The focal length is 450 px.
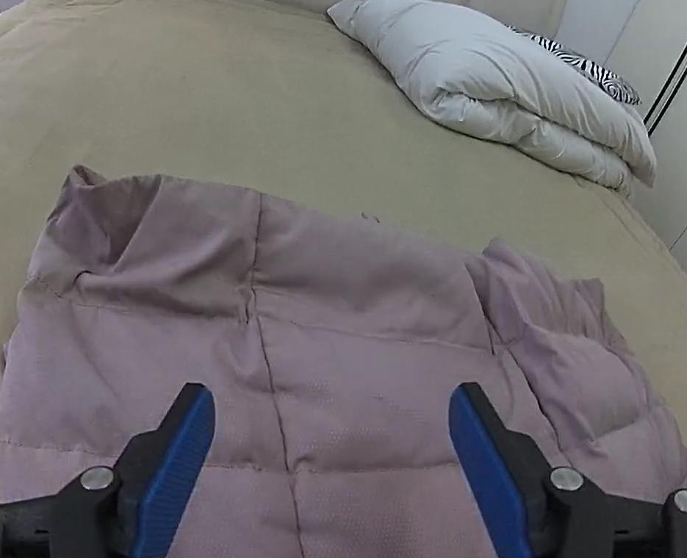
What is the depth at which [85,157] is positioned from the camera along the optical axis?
1.198 ft

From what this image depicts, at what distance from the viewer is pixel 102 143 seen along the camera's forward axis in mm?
399

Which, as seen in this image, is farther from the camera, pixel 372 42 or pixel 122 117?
pixel 372 42

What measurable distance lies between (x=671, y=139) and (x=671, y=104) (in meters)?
0.152

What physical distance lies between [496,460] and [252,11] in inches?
52.07

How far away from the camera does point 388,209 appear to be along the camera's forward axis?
0.528 m

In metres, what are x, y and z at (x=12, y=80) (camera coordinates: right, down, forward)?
(-0.414, -0.248, 0.413)

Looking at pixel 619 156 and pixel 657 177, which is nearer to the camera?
pixel 619 156

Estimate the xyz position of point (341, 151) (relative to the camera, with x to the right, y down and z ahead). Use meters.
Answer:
(-0.002, -0.172, 0.595)

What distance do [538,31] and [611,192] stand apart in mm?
839

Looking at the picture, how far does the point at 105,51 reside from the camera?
1.898 ft

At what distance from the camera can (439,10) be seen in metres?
0.920

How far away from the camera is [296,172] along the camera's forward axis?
50.9 centimetres

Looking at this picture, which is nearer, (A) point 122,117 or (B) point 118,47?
(A) point 122,117

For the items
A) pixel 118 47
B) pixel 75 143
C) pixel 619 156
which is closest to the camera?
pixel 75 143

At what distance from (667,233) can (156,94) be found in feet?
5.885

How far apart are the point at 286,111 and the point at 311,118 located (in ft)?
0.129

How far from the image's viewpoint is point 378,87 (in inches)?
35.98

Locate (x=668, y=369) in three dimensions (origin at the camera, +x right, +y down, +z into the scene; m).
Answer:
(0.469, 0.132, 0.519)

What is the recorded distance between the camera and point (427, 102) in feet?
2.784

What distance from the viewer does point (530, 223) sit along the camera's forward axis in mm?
675

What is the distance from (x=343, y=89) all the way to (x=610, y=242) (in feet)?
1.961

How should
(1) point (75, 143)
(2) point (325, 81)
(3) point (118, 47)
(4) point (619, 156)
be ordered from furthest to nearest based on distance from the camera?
(4) point (619, 156) → (2) point (325, 81) → (3) point (118, 47) → (1) point (75, 143)
